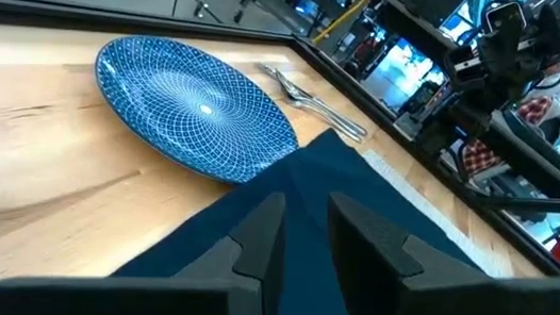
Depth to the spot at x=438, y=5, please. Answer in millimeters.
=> Close to 1242 mm.
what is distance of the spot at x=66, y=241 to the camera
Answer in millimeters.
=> Maybe 200 mm.
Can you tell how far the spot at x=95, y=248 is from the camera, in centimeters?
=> Close to 20.7 cm.
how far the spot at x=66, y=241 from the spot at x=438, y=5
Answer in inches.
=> About 54.9 in.
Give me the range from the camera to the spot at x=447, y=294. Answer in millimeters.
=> It's roughly 45 mm from the lens.
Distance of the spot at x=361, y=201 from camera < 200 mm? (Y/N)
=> N
